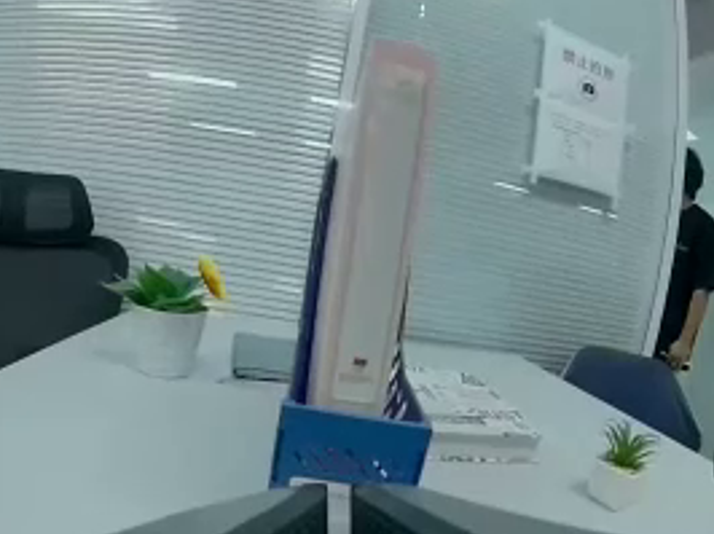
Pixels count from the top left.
In this image, is the folder near (x=387, y=186) narrower than 26 millimeters?
no
Let me know the depth of the folder near (x=387, y=186). [millimeters]
The distance from the camera to the folder near (x=387, y=186) is 194 millimeters.
